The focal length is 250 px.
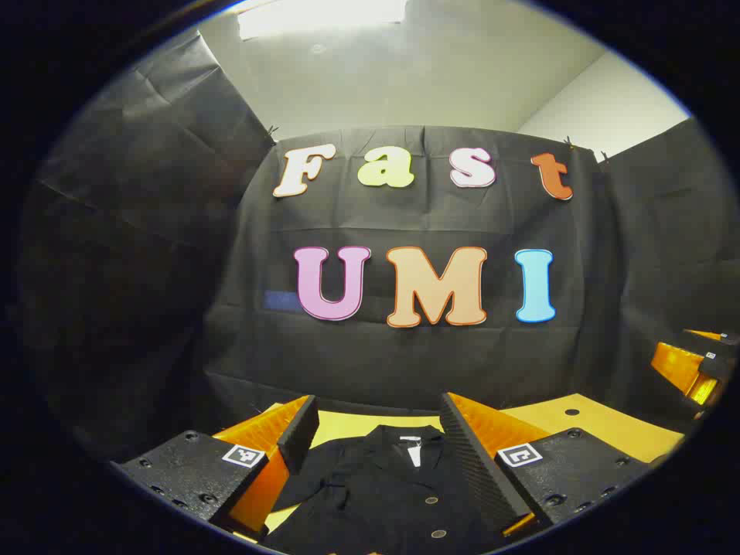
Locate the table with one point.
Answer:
(605,425)

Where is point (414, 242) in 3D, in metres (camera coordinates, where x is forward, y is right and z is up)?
(0.809, 0.151, 0.135)

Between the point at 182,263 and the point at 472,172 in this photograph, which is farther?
the point at 472,172

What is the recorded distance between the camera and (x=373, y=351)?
0.782 m

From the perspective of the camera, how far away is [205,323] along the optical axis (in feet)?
2.680

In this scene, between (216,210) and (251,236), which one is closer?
(216,210)

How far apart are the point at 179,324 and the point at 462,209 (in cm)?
111.3

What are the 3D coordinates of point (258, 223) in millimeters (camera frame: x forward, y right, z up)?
(962, -484, 264)

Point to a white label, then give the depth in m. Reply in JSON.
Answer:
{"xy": [413, 454], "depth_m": 0.390}

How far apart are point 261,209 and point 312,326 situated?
2.039 feet

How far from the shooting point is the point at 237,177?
84.8 cm

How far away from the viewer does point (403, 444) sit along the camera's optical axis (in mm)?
434

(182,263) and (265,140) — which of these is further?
(265,140)

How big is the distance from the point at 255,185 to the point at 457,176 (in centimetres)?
87.0

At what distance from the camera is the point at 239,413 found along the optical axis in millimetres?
783

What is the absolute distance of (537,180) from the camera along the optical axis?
736mm

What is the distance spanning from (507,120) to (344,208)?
1.945 m

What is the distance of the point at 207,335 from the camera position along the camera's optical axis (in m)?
0.813

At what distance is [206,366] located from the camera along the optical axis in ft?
2.590
